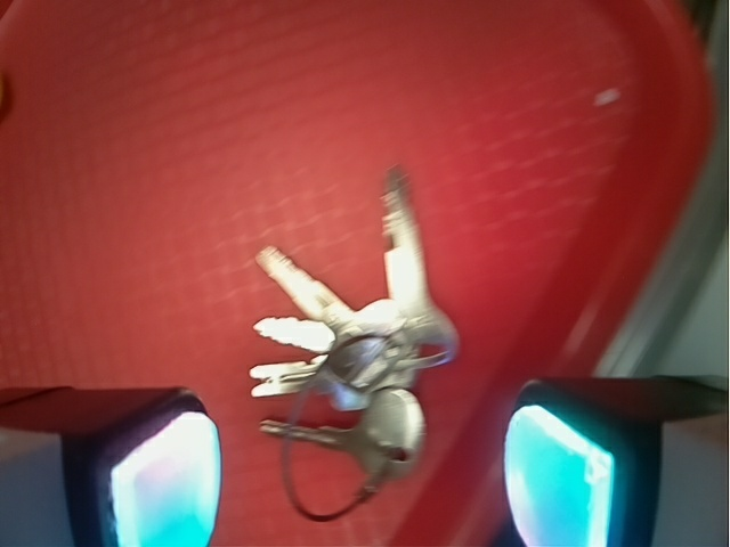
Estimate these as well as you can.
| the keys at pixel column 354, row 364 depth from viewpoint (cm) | 12.3 |
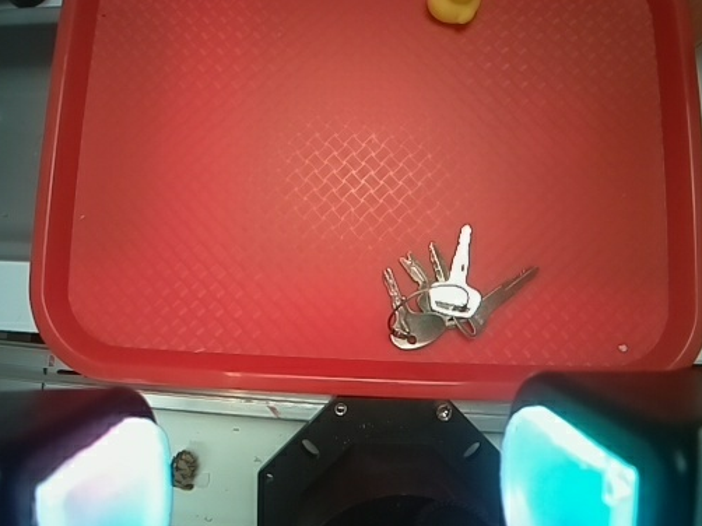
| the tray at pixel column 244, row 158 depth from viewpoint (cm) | 29.3 |
